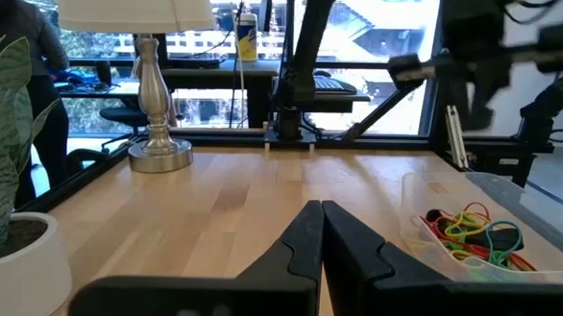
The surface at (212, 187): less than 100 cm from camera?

Yes

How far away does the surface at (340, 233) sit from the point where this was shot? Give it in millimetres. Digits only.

81

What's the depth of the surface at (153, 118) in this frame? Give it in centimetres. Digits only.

62.0

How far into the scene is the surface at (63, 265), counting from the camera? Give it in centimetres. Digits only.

30.4

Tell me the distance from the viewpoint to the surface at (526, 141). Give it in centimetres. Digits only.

74.0

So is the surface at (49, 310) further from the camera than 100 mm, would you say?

Yes

